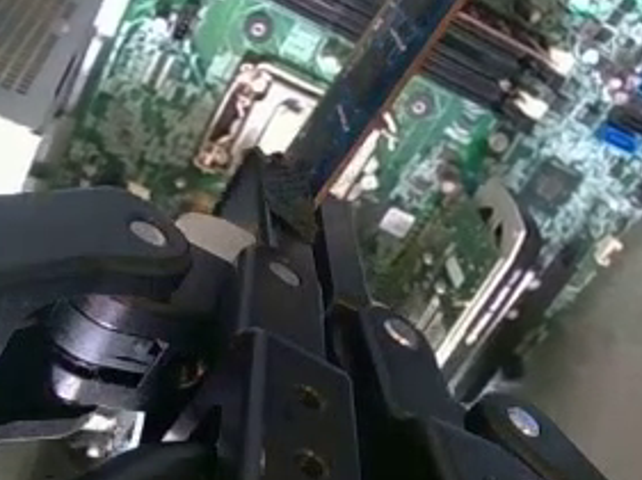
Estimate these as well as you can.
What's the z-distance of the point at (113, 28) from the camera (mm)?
356 mm

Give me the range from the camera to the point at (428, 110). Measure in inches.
15.1 in

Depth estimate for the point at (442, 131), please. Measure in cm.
38.8 cm

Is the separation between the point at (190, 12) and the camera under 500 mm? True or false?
True

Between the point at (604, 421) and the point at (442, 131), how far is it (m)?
0.142 m

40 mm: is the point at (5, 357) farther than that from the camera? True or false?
True

